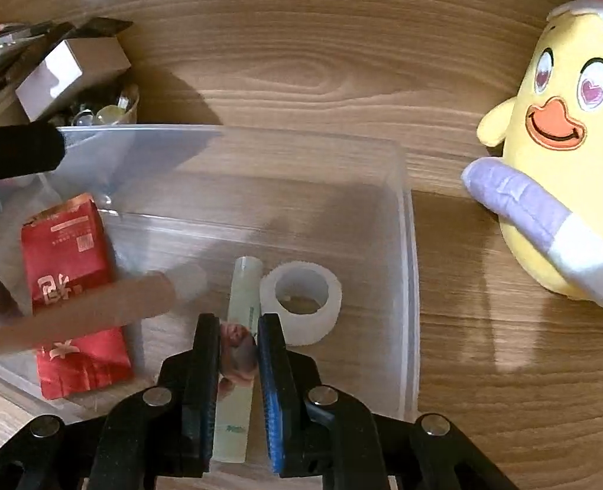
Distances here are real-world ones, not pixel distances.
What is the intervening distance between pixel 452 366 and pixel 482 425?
0.122 feet

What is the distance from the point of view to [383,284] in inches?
8.24

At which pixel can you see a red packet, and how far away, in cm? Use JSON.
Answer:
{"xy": [68, 270], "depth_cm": 18.5}

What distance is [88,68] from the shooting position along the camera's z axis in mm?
209

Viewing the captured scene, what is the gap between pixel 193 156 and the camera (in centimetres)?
19.6

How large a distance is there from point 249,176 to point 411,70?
157mm

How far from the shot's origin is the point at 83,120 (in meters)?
0.230

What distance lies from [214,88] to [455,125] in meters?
0.206

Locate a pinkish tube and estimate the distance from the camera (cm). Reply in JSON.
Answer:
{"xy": [75, 317], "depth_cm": 17.0}

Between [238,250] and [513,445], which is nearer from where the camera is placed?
[513,445]

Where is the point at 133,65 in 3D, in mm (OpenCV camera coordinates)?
(-141, -159, 267)

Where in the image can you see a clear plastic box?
(408,258)

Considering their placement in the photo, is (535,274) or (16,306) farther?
(535,274)

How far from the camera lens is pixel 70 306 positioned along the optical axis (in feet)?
0.568

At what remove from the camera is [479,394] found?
0.543 feet

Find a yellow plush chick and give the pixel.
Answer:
(595,174)

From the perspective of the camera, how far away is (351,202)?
0.673ft

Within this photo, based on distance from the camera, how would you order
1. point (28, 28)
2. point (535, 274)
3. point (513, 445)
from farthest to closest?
point (28, 28) → point (535, 274) → point (513, 445)

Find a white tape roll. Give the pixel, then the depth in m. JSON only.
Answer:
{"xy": [302, 296], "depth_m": 0.185}

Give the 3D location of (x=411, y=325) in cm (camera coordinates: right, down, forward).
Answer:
(3.6, 2.5, 11.1)

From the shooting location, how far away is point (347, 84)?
0.267 meters

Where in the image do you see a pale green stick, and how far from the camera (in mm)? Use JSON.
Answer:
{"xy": [243, 299], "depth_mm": 182}

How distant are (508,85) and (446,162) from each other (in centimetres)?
8.9
